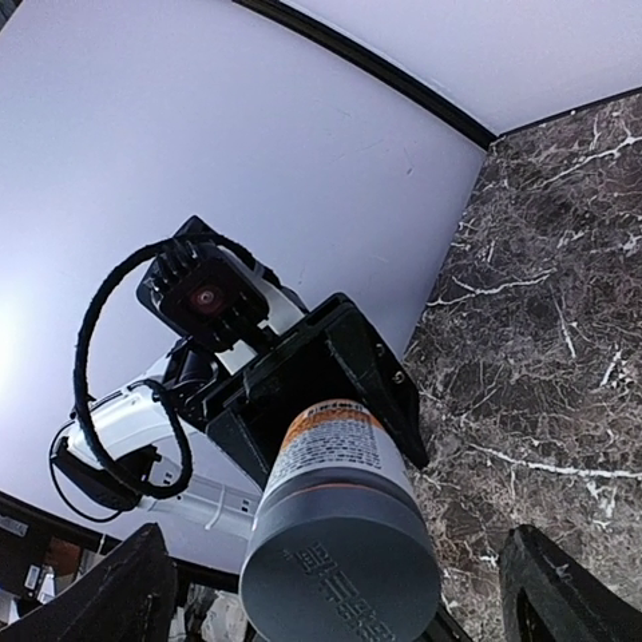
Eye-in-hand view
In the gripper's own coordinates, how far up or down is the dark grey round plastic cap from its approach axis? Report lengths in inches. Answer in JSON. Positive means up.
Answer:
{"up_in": -0.3}
